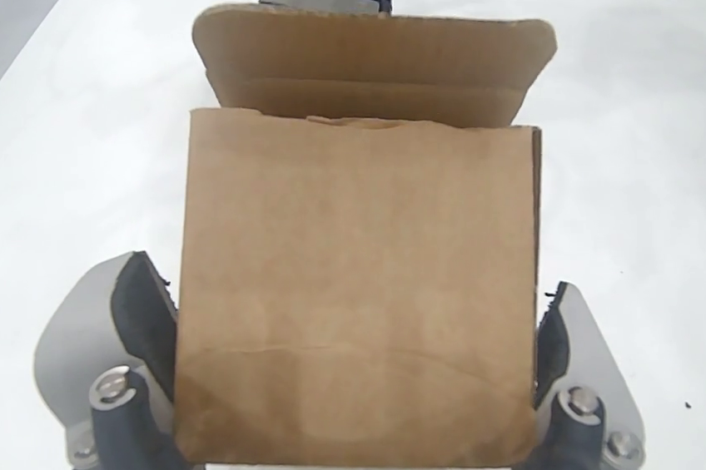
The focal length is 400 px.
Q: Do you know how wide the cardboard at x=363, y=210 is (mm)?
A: 85 millimetres.
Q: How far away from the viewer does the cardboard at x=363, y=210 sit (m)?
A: 0.095 metres.
